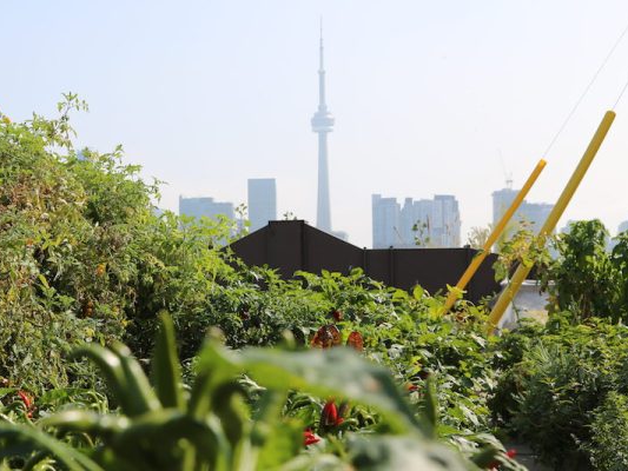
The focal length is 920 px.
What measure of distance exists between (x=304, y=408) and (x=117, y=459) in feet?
4.48

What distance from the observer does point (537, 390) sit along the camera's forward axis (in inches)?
190

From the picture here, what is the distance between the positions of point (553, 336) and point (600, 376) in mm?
928

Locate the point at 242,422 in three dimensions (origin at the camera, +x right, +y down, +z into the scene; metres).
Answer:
(-0.07, 0.17, 0.84)

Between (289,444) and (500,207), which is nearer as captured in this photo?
(289,444)

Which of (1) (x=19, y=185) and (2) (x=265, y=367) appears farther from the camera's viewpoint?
(1) (x=19, y=185)

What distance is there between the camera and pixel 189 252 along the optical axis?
532 cm

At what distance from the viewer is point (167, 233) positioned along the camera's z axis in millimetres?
5378

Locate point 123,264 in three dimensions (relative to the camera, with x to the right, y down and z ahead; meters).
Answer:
(-0.99, 0.15, 4.78)

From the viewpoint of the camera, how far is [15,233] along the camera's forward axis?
3.82m

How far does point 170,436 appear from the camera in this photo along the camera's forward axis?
77cm

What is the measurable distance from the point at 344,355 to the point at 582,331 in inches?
200

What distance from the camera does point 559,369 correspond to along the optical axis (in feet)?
15.9

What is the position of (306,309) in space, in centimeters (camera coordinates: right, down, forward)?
(-4, 39, 492)

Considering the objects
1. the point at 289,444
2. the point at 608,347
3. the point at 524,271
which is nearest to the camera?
the point at 289,444

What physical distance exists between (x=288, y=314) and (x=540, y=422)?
1.43 meters

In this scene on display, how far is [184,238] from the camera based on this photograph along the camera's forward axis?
17.7 feet

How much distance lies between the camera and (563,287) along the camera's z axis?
770cm

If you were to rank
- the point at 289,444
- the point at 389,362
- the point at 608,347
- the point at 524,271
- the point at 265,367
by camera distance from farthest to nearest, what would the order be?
the point at 524,271
the point at 608,347
the point at 389,362
the point at 289,444
the point at 265,367

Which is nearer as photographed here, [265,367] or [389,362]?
[265,367]

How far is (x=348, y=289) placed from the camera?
209 inches

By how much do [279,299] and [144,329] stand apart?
79 cm

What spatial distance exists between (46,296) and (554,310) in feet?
16.3
